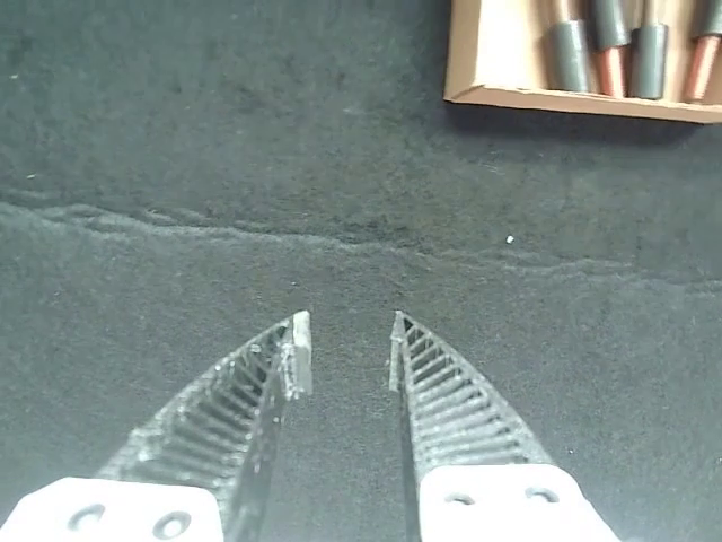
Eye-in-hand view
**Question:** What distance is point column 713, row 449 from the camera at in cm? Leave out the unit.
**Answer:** 27.4

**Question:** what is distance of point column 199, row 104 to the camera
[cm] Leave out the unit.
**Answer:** 22.0

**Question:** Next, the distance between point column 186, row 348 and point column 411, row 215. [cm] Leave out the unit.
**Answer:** 12.1

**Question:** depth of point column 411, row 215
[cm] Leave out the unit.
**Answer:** 23.9

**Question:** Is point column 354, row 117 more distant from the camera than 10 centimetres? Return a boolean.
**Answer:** True

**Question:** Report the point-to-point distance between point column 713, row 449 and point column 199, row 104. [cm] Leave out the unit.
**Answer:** 31.4

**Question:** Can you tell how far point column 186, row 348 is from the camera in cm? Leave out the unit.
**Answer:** 23.6

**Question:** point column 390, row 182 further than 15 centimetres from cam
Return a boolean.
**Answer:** True

